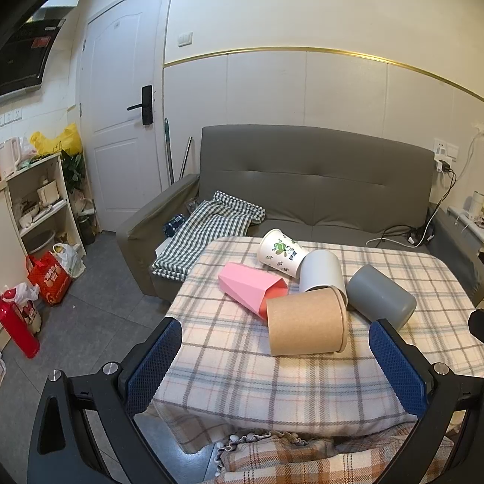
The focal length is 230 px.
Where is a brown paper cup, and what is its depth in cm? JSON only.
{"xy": [306, 323], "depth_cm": 24.3}
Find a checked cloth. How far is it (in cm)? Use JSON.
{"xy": [223, 384], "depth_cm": 23.9}
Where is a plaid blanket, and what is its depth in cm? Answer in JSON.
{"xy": [223, 216], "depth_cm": 94.9}
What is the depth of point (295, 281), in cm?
40.8
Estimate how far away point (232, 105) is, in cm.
96.9
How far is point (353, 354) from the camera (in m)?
0.280
